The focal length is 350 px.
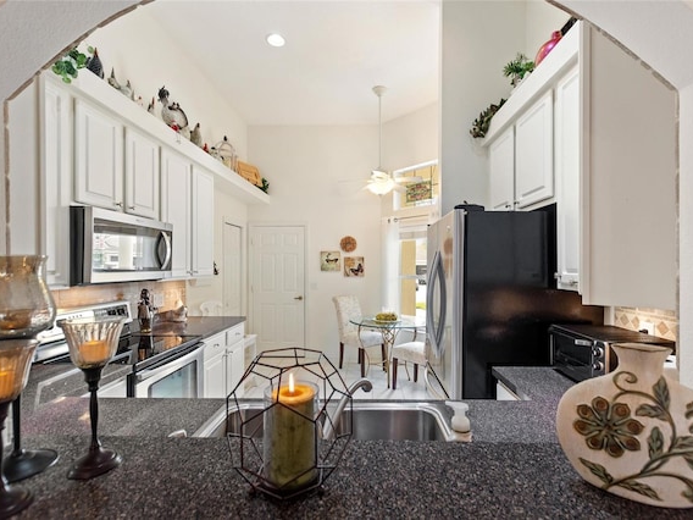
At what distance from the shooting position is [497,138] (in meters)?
2.58

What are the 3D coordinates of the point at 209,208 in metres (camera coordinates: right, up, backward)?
(-1.34, 0.51, -3.50)

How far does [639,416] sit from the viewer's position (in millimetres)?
529

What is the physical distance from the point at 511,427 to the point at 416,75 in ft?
11.9

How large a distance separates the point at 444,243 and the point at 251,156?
12.7 ft

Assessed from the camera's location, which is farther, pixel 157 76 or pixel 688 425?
pixel 157 76

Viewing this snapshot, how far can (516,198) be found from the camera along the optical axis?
7.31 ft

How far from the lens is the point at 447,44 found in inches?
110

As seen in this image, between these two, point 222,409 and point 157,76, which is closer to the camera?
point 222,409

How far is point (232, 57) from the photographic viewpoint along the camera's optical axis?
11.4 ft

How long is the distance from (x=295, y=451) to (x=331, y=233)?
457cm

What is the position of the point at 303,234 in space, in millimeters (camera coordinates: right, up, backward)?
(-621, 364, -5124)

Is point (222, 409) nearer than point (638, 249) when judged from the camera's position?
No

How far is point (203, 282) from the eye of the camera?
12.6 ft

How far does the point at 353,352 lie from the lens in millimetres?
4949

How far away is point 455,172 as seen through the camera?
9.25 feet

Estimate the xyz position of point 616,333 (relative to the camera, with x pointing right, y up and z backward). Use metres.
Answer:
(1.26, -0.34, -1.60)

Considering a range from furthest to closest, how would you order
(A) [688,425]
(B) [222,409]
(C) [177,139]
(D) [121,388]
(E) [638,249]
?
(C) [177,139] → (D) [121,388] → (B) [222,409] → (E) [638,249] → (A) [688,425]

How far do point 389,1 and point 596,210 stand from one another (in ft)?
8.50

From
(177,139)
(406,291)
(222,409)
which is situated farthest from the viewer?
(406,291)

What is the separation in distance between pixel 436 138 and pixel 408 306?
7.11ft

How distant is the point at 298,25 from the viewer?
2971 millimetres

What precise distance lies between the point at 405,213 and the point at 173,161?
2804mm
